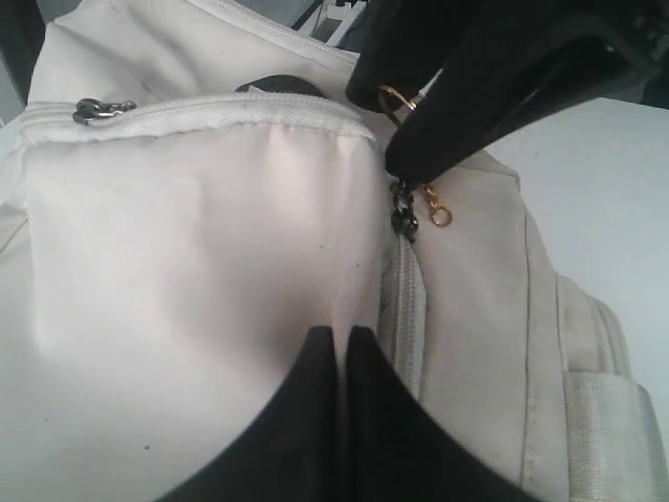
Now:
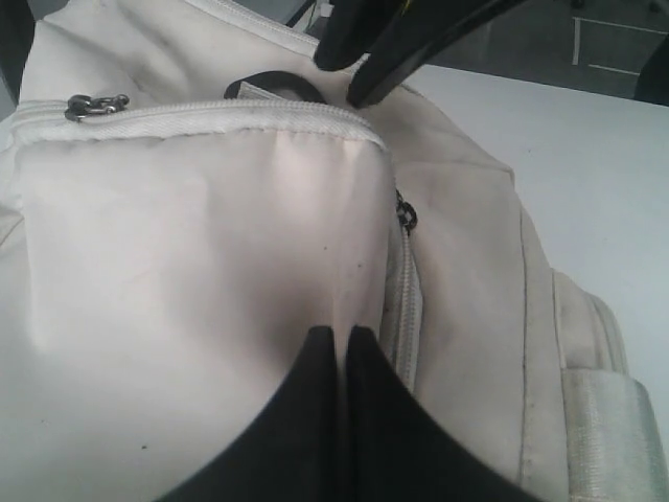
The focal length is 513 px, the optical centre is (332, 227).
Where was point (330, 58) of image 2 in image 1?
moved
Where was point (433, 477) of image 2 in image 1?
on the gripper
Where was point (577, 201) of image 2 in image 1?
[583, 204]
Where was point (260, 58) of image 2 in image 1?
[271, 60]
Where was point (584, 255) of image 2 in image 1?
[590, 258]
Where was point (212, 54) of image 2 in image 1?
[224, 56]
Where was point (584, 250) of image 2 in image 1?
[590, 253]
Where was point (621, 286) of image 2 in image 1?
[626, 289]
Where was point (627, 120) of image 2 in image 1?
[635, 125]
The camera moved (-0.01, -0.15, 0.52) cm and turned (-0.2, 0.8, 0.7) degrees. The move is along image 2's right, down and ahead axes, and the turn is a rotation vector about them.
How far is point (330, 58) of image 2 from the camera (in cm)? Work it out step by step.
In image 1: it moved, so can't triangulate
Estimated depth ~ 17.1 cm
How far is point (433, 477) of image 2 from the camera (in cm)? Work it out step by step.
In image 1: it moves with the camera, so can't triangulate
Estimated depth ~ 6.3 cm
